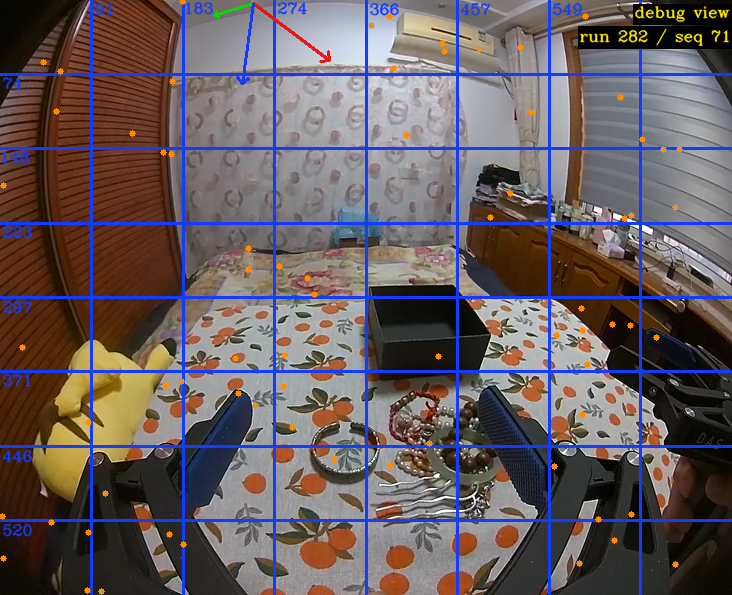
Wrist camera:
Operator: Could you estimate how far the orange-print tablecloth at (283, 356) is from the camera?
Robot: 34.7 cm.
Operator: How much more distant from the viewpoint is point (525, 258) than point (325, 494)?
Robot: 141.3 cm.
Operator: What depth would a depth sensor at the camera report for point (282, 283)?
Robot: 122.0 cm.
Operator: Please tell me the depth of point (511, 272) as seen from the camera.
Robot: 178.3 cm.
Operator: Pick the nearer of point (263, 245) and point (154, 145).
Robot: Point (154, 145).
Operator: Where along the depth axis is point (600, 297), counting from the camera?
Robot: 103.9 cm.
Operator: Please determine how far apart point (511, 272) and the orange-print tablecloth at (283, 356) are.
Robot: 185.8 cm.
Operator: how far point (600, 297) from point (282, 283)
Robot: 154.6 cm.
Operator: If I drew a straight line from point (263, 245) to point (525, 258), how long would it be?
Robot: 194.1 cm.
